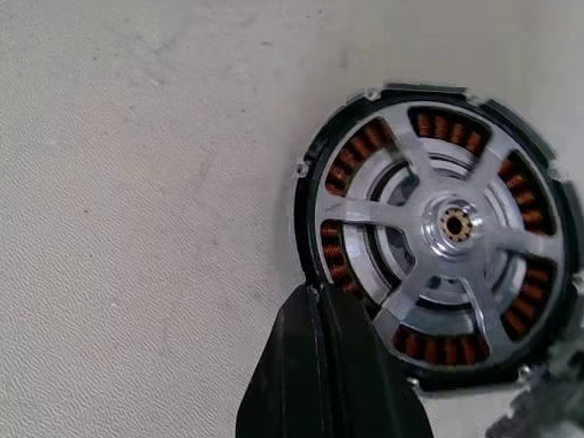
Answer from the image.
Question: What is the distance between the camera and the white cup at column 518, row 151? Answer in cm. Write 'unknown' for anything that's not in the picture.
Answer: unknown

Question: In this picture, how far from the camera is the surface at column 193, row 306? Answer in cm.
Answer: ~14 centimeters

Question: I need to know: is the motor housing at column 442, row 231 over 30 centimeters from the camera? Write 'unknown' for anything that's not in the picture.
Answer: no

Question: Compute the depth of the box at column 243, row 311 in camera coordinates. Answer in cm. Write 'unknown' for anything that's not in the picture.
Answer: unknown

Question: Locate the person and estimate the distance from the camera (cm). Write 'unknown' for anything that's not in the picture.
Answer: unknown

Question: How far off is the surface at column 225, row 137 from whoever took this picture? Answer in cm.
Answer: ~15 centimeters

